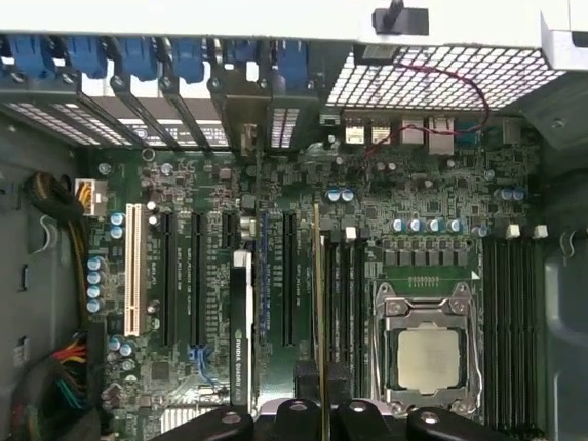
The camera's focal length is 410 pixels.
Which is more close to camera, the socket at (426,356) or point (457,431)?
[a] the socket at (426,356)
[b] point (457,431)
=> b
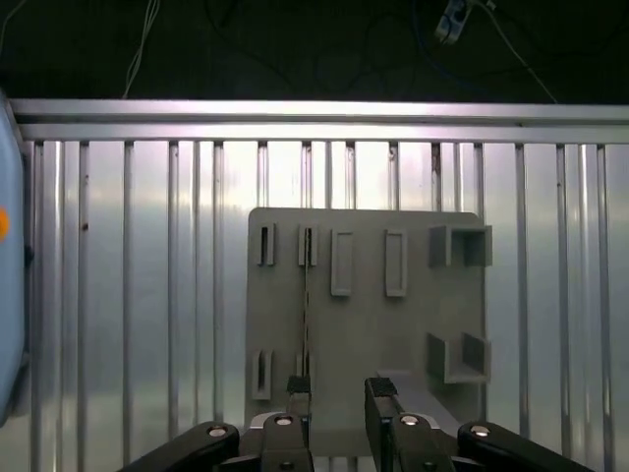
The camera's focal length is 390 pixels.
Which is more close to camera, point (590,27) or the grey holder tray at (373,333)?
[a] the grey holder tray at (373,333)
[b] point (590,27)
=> a
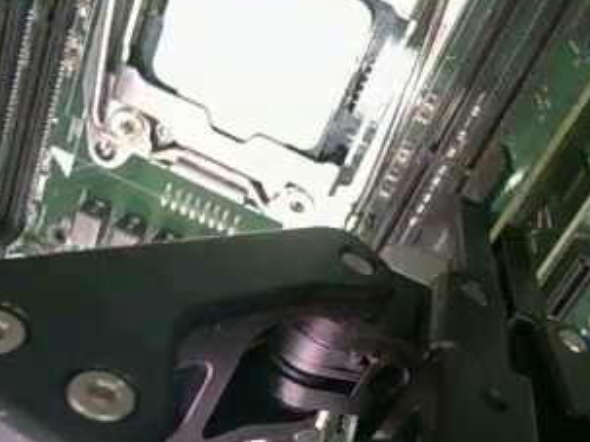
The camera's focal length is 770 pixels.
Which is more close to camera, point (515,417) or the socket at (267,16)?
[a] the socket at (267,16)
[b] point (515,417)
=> b
